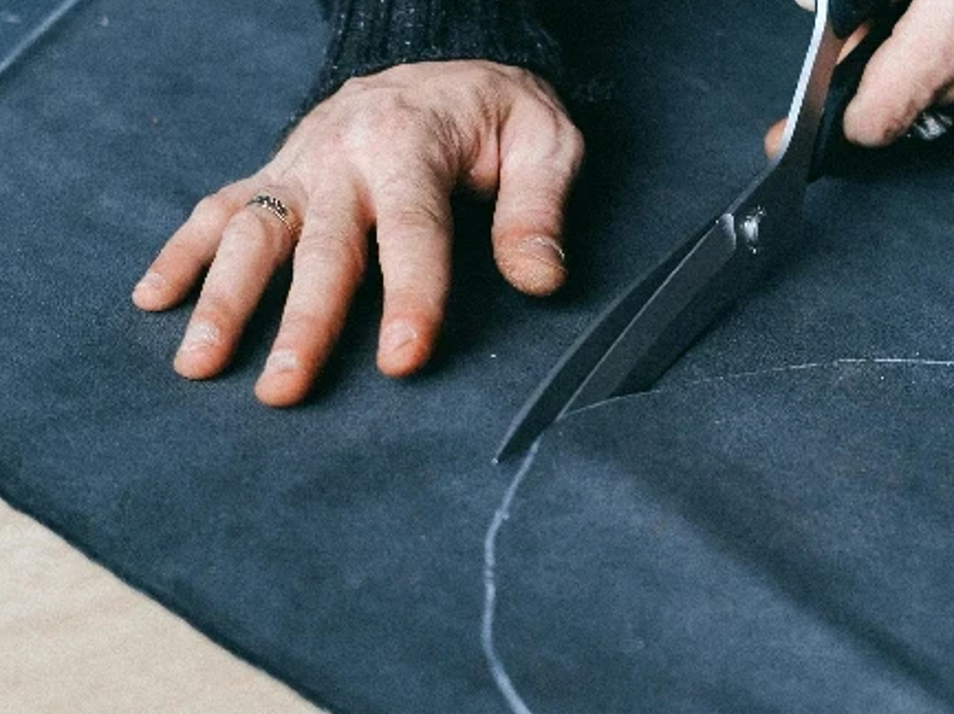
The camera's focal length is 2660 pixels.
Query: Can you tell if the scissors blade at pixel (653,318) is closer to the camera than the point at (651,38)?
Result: yes
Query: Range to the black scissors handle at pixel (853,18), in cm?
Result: 93.0 centimeters or so.
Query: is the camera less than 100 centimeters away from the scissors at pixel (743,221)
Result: yes
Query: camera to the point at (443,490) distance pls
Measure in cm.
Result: The depth is 80.1 centimeters.
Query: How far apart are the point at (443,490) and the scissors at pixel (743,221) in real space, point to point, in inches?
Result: Somewhere around 5.6 inches.
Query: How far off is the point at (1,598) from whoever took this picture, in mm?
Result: Around 765 millimeters.
